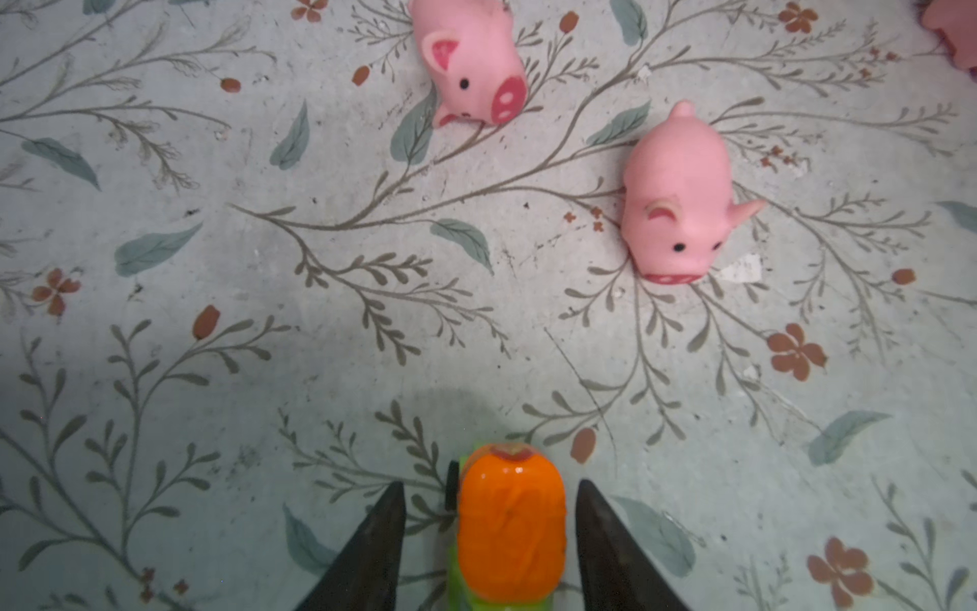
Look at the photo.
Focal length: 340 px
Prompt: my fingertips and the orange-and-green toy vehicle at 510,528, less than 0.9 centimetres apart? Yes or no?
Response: No.

